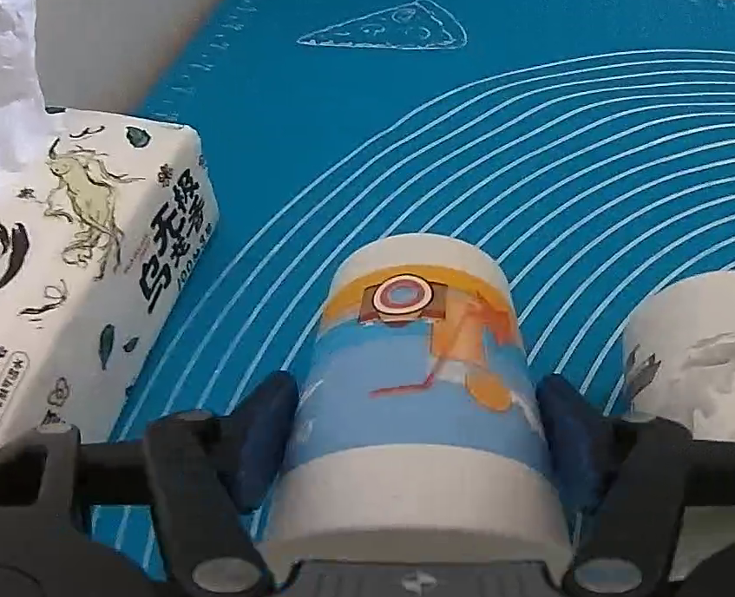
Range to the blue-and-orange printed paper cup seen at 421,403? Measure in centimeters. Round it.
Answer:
11
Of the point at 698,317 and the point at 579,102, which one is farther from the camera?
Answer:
point at 579,102
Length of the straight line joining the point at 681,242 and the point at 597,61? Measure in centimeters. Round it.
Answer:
12
